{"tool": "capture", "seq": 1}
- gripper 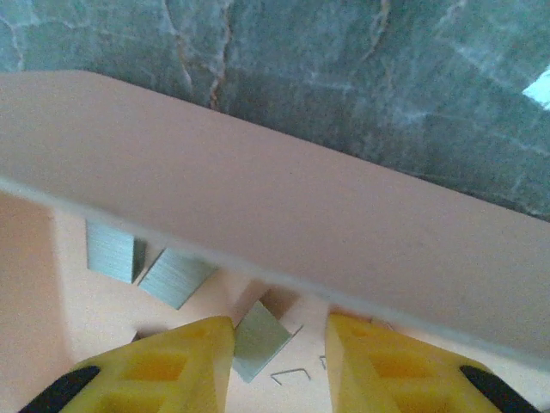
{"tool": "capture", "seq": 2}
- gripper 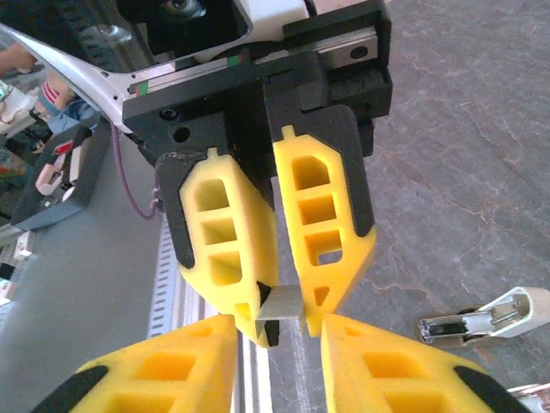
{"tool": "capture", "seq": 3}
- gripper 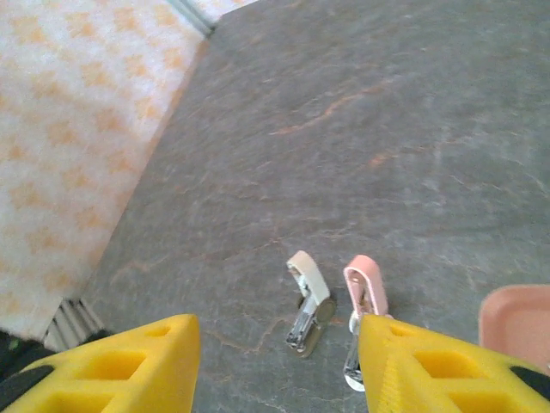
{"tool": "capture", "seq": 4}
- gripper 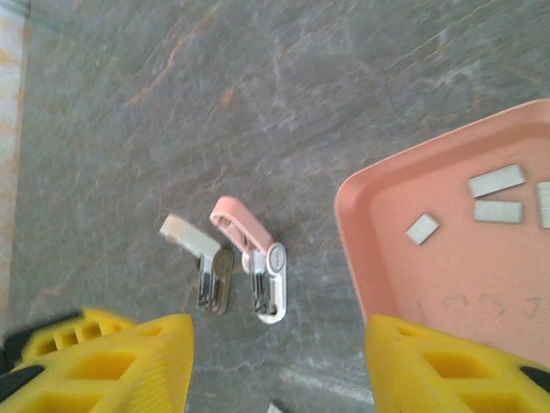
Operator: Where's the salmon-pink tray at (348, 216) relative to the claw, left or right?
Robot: right
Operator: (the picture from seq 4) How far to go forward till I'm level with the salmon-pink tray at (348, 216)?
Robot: approximately 4.8 in
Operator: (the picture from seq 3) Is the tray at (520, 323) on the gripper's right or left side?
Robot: right
